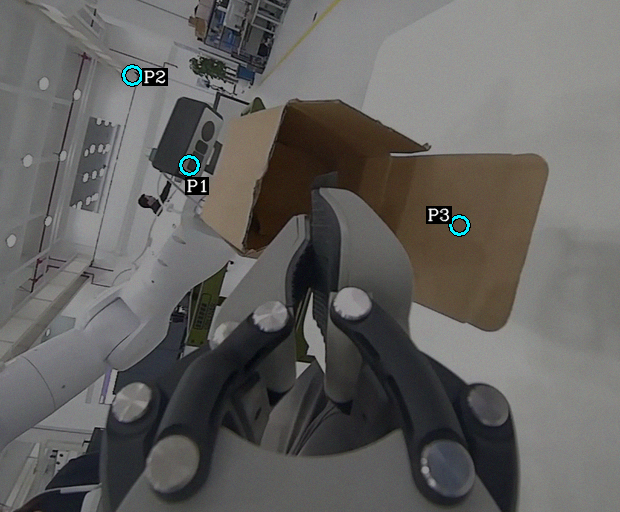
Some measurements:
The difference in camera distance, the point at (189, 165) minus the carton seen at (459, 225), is thirteen centimetres.
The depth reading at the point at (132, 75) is five hundred forty centimetres.
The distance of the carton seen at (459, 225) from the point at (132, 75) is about six hundred sixty centimetres.
